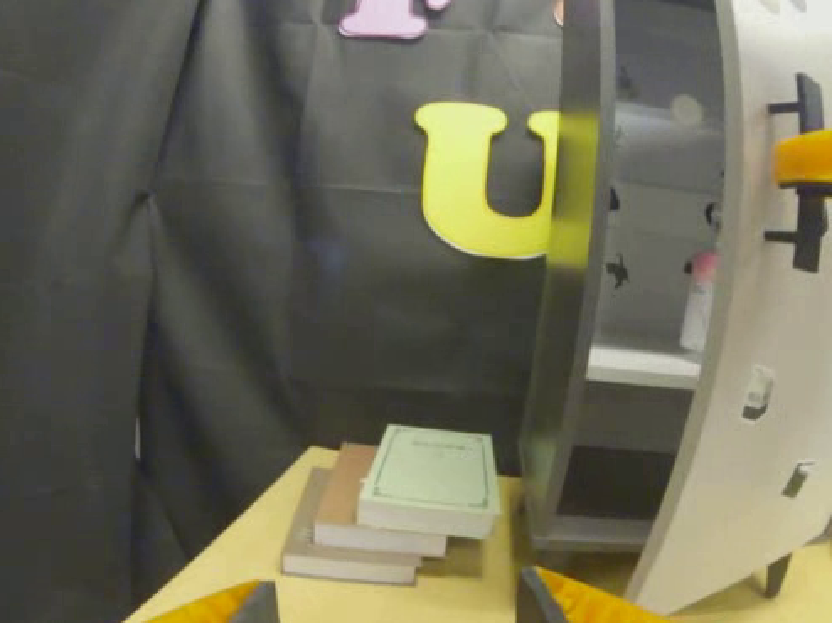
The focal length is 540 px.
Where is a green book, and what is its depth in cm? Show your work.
Location: (435, 472)
Endpoints: (369, 474), (496, 488)
Size in pixels = sqrt((496 - 369)^2 + (488 - 474)^2) = 128 px
True size ≈ 16.9 cm
Depth = focal length * true size / size in pixels = 540 * 16.9 / 128 = 71.3 cm
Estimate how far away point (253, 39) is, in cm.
96.0
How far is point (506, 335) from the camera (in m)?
0.952
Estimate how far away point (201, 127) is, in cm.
96.6
